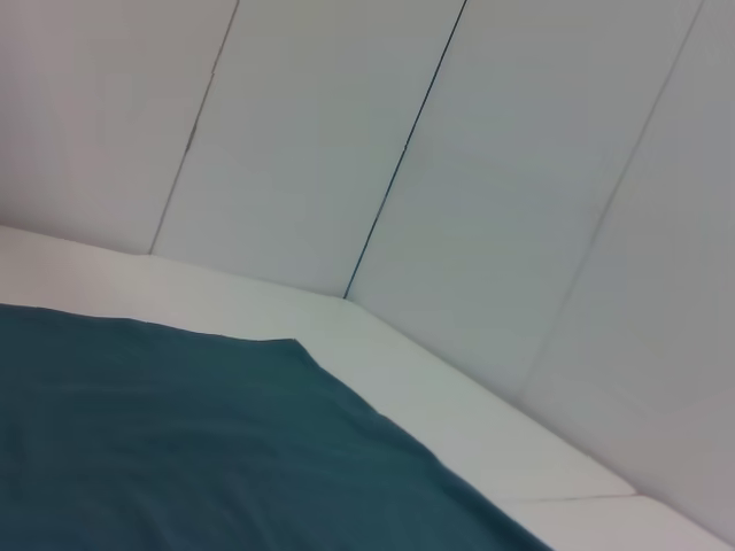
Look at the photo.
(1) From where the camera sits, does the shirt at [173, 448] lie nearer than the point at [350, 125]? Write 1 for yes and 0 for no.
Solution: 1
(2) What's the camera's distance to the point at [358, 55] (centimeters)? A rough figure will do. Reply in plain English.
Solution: The point at [358, 55] sits 109 centimeters from the camera.
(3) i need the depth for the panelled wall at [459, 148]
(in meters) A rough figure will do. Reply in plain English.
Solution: Relative to the camera, the panelled wall at [459, 148] sits at a depth of 1.15 meters.
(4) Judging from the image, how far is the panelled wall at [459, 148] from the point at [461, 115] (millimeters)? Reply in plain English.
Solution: The 3D distance between the panelled wall at [459, 148] and the point at [461, 115] comes to 57 millimeters.
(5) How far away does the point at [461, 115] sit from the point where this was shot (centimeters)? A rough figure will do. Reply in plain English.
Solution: The point at [461, 115] appears at a camera distance of 115 centimeters.
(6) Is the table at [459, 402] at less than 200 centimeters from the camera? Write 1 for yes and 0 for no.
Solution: 1
